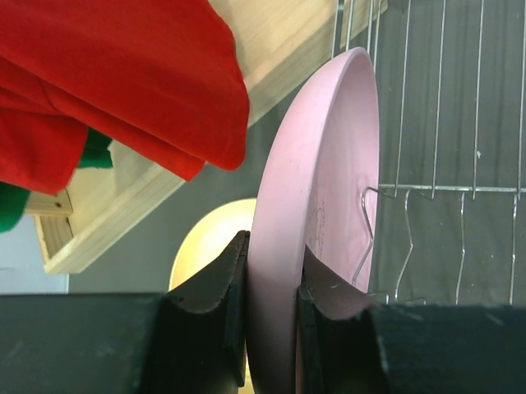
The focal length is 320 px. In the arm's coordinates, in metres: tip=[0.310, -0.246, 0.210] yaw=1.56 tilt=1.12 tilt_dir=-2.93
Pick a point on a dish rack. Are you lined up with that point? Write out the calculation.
Dish rack: at (448, 57)
Going straight down, the gripper lands at: (310, 244)
Error right in the image ≈ 0.103 m
Error up in the image ≈ 0.180 m
Image right, in the arm's axes = (cos(yaw), sin(yaw)) = (cos(1.56), sin(1.56)) = (0.011, 1.000)
Image up, in the arm's axes = (-sin(yaw), cos(yaw)) = (-1.000, 0.011)
Move = error right × image right + error up × image up = 0.103 × (0.011, 1.000) + 0.180 × (-1.000, 0.011) = (-0.179, 0.105) m
Goal = tip + move = (0.310, -0.246) + (-0.179, 0.105) = (0.131, -0.141) m
Distance to move = √((-0.179)² + 0.105²) = 0.208 m
Lined up (within 0.02 m)? 0.208 ≥ 0.02, so no
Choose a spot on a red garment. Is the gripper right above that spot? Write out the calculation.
Red garment: at (143, 71)
Going straight down, the gripper lands at: (310, 244)
Error right in the image ≈ -0.088 m
Error up in the image ≈ 0.110 m
Image right, in the arm's axes = (cos(yaw), sin(yaw)) = (cos(1.56), sin(1.56)) = (0.011, 1.000)
Image up, in the arm's axes = (-sin(yaw), cos(yaw)) = (-1.000, 0.011)
Move = error right × image right + error up × image up = -0.088 × (0.011, 1.000) + 0.110 × (-1.000, 0.011) = (-0.111, -0.087) m
Goal = tip + move = (0.310, -0.246) + (-0.111, -0.087) = (0.199, -0.333) m
Distance to move = √((-0.111)² + (-0.087)²) = 0.141 m
Lined up (within 0.02 m)? 0.141 ≥ 0.02, so no
